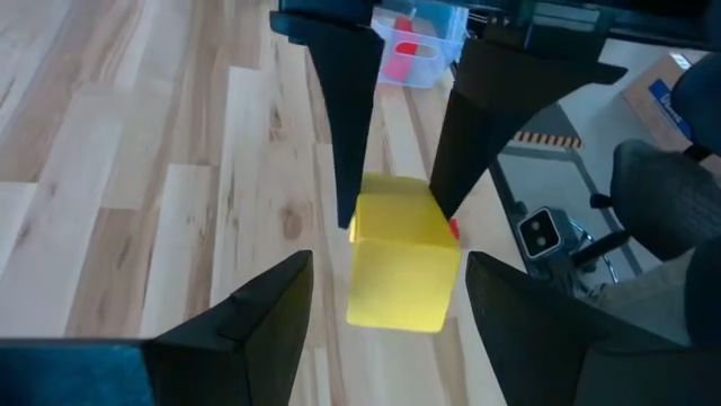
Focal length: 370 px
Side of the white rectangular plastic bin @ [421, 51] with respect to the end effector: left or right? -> The white rectangular plastic bin @ [421, 51]? right.
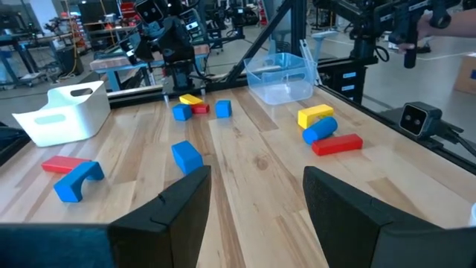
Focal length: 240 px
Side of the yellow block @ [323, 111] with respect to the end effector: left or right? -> The yellow block @ [323, 111]? right.
